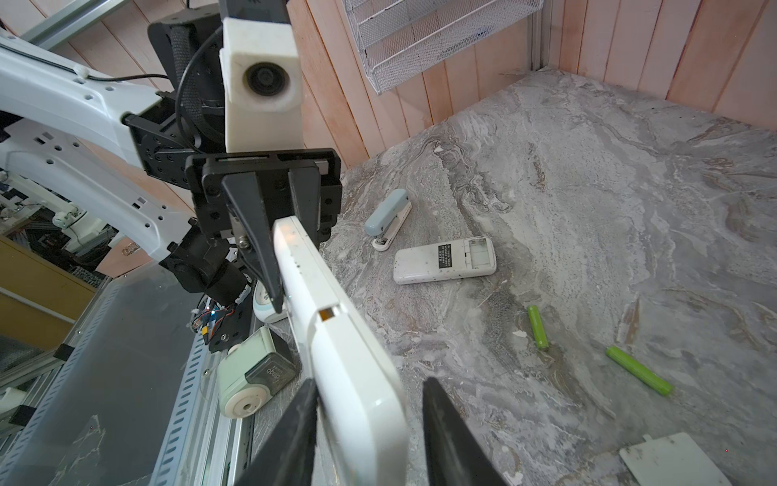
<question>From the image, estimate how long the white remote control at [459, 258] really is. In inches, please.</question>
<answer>5.2 inches.</answer>
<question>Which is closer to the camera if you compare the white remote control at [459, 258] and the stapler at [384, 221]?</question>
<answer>The white remote control.</answer>
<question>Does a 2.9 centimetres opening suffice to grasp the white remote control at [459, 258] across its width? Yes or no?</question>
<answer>No.</answer>
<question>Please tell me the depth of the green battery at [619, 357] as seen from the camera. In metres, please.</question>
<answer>0.237 metres.</answer>
